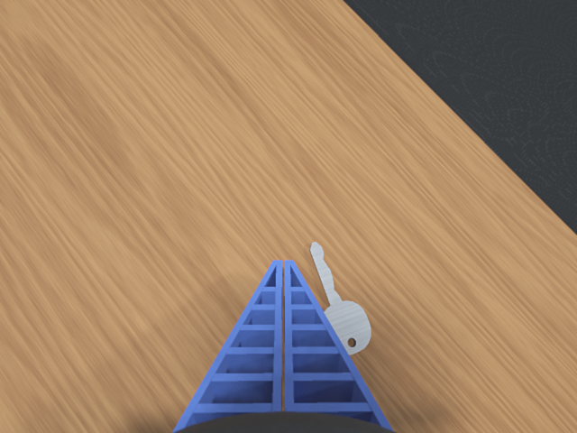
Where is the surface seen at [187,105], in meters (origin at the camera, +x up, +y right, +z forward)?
(0.057, -0.051, 0.183)

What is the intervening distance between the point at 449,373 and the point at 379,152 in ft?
0.38

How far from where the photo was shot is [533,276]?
0.19 m

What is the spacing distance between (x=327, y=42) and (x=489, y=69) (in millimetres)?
1399

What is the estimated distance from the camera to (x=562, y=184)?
1.21 meters

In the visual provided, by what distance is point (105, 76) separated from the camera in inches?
7.06

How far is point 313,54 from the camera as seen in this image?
21.1 centimetres

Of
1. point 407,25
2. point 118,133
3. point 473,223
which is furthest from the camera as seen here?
point 407,25

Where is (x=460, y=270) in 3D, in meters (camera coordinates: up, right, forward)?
(-0.027, 0.088, 0.182)

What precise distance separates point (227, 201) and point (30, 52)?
0.12m

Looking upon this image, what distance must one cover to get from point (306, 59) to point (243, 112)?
0.05 m

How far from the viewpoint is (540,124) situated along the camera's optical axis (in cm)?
128.4

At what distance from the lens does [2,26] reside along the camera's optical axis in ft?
0.58

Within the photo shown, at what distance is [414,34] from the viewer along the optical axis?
1.31 m

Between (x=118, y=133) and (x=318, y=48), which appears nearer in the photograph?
(x=118, y=133)

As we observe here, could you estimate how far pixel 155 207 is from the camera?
0.16 m

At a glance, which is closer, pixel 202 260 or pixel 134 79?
pixel 202 260
